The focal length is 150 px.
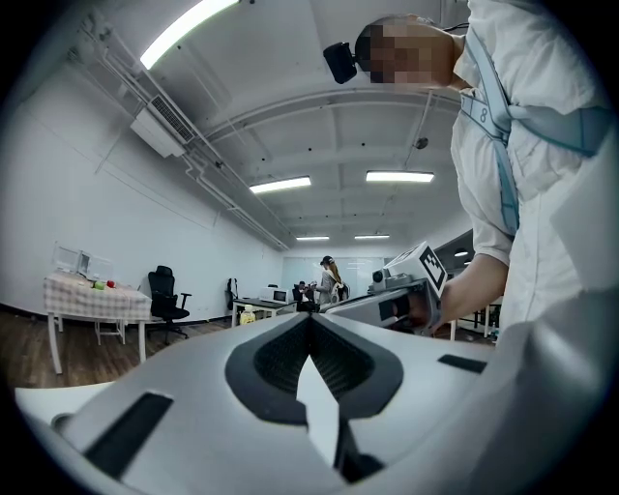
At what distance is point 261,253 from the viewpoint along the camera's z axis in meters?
5.325

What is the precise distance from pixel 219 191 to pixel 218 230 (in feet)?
3.611

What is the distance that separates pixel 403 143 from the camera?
85.93 inches

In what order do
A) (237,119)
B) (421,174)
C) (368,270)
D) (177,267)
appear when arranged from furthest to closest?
(368,270), (177,267), (421,174), (237,119)

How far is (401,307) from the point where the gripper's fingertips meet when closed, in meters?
0.122

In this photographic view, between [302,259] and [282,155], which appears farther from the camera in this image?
[302,259]

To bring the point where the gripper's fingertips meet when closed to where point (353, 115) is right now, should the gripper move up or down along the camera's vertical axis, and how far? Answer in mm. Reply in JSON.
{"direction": "up", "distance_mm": 2170}

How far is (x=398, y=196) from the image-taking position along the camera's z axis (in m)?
3.883

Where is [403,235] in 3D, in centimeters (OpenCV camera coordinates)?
(409.4, -47.1, 566.8)

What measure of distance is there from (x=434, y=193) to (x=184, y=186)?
6.352 m

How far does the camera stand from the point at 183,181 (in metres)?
2.249

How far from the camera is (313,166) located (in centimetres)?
310.6

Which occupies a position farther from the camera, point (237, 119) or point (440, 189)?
point (440, 189)

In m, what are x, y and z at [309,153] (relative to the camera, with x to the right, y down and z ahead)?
(-0.002, -1.924, 2.716)

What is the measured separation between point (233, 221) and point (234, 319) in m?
2.750

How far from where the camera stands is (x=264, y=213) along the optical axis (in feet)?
16.440

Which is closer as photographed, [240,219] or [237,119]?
[237,119]

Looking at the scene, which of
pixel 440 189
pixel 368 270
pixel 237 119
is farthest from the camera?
pixel 368 270

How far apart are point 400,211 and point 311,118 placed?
4.257 metres

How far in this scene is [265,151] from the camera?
2.658 meters

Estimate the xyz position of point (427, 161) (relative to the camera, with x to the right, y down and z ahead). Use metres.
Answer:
(2.613, -1.875, 2.448)

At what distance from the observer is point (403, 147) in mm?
2272

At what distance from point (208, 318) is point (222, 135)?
12.767 feet

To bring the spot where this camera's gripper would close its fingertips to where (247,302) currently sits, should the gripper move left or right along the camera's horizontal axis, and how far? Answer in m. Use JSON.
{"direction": "left", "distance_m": 1.035}

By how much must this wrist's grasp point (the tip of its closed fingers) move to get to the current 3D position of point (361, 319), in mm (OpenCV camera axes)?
(45, 22, 25)

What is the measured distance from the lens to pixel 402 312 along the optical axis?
0.518ft

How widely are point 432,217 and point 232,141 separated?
573.4cm
